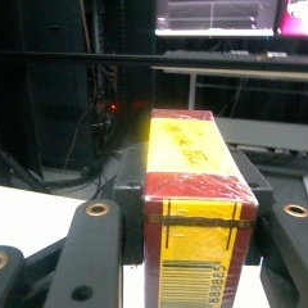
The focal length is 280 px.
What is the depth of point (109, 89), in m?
2.097
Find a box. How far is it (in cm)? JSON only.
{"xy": [198, 212], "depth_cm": 6.9}
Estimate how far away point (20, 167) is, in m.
1.547
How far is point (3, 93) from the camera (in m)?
1.408
